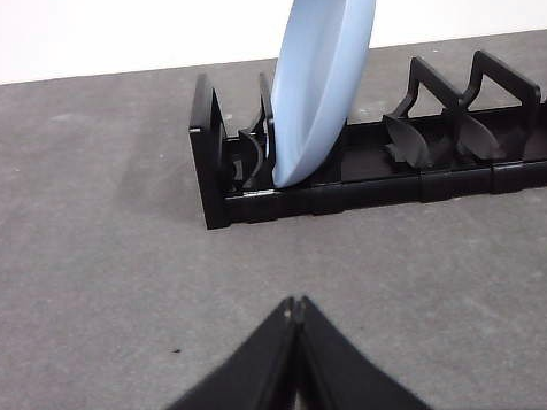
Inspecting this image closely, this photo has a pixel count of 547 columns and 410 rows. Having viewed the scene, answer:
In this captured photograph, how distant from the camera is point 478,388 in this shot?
0.245 metres

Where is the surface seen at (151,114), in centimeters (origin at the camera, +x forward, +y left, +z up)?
(58.8, 13.6, 10.1)

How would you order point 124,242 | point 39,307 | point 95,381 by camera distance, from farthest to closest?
point 124,242, point 39,307, point 95,381

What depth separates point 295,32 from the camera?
1.581 feet

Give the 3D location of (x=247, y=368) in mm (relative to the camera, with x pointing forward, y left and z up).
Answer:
(93, 5, -29)

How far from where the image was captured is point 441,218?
0.365 metres

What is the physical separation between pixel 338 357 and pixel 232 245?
10.61 inches

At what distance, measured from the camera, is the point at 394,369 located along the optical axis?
259 mm

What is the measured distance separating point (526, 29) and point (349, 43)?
1.852ft

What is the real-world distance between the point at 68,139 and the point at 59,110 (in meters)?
0.094

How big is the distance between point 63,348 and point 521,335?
24.7cm

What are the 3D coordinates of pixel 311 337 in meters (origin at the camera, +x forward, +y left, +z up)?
(0.105, -0.008, -0.027)

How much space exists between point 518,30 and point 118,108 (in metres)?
0.569

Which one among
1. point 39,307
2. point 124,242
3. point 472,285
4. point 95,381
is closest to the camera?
point 95,381

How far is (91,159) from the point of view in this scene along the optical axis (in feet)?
1.639

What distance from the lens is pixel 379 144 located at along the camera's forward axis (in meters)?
0.468

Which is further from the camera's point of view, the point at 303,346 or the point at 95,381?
the point at 95,381

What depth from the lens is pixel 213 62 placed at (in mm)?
738

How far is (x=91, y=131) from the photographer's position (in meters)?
0.559

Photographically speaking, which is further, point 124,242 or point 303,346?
point 124,242

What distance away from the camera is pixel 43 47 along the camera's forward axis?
71.3 cm

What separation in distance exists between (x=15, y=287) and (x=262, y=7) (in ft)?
1.650

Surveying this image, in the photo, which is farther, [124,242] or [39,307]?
[124,242]
